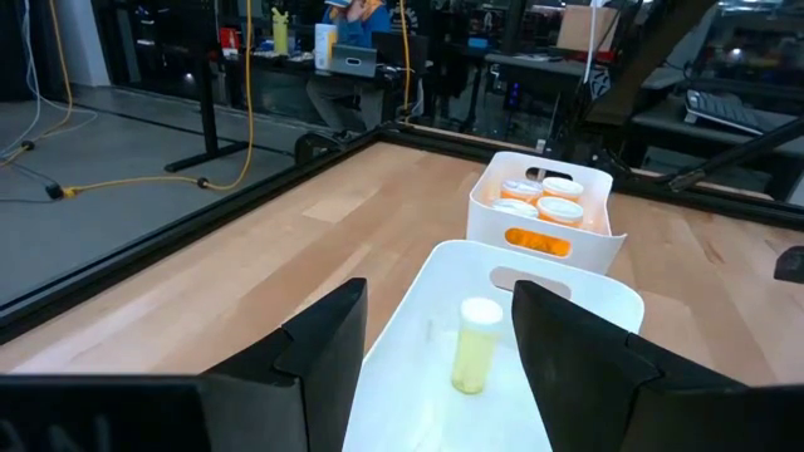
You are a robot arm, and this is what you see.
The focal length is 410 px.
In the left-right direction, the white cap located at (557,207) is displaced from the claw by 14.0 centimetres to the right.
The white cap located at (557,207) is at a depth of 40.6 centimetres.
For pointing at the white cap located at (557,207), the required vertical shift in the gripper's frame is down.
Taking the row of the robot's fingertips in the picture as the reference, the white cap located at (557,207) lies above it.
